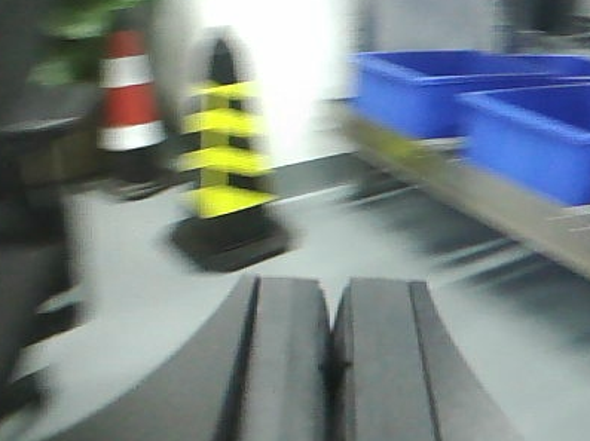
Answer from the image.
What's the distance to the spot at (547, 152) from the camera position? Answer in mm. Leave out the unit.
1529

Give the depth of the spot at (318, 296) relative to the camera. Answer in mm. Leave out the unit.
121

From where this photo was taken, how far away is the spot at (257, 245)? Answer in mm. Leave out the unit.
2084

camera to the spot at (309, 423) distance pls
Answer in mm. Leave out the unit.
90

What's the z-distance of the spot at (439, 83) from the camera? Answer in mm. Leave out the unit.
1822

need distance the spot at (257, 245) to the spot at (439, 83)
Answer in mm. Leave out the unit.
679

